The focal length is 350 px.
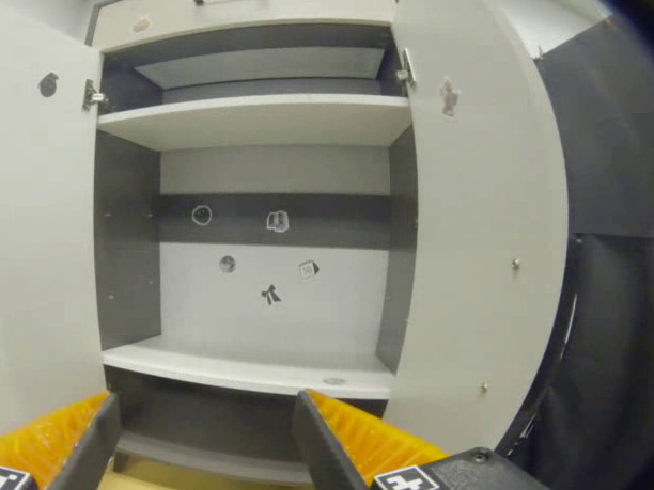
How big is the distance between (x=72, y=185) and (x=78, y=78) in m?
0.171

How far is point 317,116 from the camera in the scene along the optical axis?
42.2 centimetres

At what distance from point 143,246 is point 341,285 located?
374 mm

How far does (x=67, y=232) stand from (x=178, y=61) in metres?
0.354

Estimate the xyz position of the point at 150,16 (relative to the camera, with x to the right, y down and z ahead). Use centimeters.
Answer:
(-20.2, -37.8, 33.5)

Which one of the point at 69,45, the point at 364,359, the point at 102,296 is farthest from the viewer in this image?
the point at 364,359

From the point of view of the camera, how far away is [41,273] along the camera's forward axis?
0.284 m

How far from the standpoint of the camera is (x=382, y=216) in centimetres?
62.2

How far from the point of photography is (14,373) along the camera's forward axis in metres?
0.229

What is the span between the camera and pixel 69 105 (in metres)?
0.306

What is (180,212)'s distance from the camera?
0.609m

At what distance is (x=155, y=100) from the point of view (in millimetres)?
536

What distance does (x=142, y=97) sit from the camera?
489 millimetres

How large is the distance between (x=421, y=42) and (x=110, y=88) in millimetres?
428

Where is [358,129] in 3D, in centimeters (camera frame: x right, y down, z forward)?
(5.7, -18.8, 48.1)

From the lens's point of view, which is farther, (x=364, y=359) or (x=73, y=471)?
(x=364, y=359)

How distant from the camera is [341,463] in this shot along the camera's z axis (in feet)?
0.284

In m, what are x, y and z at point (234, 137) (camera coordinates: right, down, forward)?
(-0.138, -0.201, 0.518)

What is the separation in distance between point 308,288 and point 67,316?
419mm

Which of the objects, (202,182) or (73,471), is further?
(202,182)

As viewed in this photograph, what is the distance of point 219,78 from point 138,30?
0.208m

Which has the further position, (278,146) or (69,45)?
(278,146)

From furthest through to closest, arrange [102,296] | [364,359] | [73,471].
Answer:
[364,359] → [102,296] → [73,471]
